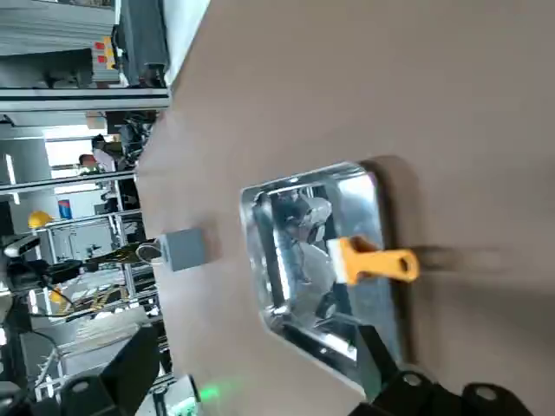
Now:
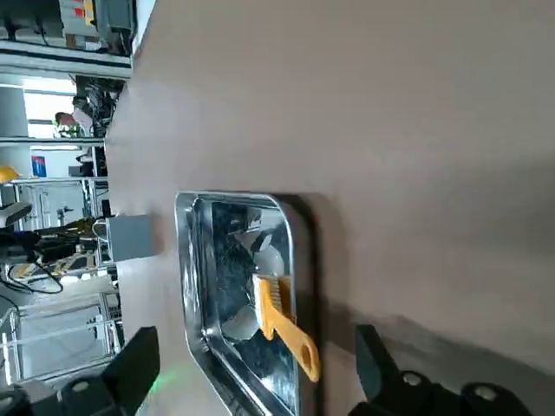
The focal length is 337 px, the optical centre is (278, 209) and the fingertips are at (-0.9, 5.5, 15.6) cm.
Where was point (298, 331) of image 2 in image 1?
[391, 252]
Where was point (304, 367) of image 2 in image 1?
[400, 275]
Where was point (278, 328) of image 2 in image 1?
[365, 265]
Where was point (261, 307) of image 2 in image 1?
[341, 262]
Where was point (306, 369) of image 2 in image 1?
[402, 275]
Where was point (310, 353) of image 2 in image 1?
[406, 261]
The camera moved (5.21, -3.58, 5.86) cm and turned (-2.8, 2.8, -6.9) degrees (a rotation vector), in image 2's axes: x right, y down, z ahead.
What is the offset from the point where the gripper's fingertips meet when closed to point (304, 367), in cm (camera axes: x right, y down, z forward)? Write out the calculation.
Match in image 1: (400, 275)
Lens distortion: small
Corrected for the turn = (400, 275) rotated by (2.8, -2.8, 6.9) degrees = (373, 270)
Disparity in y = 270 - 367 = -97 px
Pixels from centre = 270 - 209 = 61 px
Depth = (focal length * move down - pixels from centre * move ahead) / disparity = (337 * (-3.58) - 61 * 5.86) / (-97) = (-1206.46 - 357.46) / (-97) = -1563.92 / (-97) = 16.1 cm
Right of the camera = (x - centre x) * depth / focal length = (304 - 278) * 16.1 / 337 = 1.2 cm
Down from the camera = (y - centre y) * depth / focal length = (367 - 209) * 16.1 / 337 = 7.5 cm
Offset = (right, down, depth) - fingertips = (1.2, 7.5, 16.1) - (-0.9, 5.5, 15.6) = (2.1, 2.0, 0.5) cm
Between the fingers? no
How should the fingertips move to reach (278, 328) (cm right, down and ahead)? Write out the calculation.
Match in image 1: (365, 265)
Lens distortion: small
Corrected for the turn = (365, 265) rotated by (2.8, -2.8, 6.9) degrees = (341, 257)
Disparity in y = 257 - 328 = -71 px
Pixels from centre = 257 - 209 = 48 px
Depth = (focal length * move down - pixels from centre * move ahead) / disparity = (337 * (-3.58) - 48 * 5.86) / (-71) = (-1206.46 - 281.28) / (-71) = -1487.74 / (-71) = 21.0 cm
Right of the camera = (x - centre x) * depth / focal length = (278 - 278) * 21.0 / 337 = 0.0 cm
Down from the camera = (y - centre y) * depth / focal length = (328 - 209) * 21.0 / 337 = 7.4 cm
Offset = (right, down, depth) - fingertips = (0.0, 7.4, 21.0) - (-0.9, 5.5, 15.6) = (0.9, 1.9, 5.4) cm
Between the fingers? no
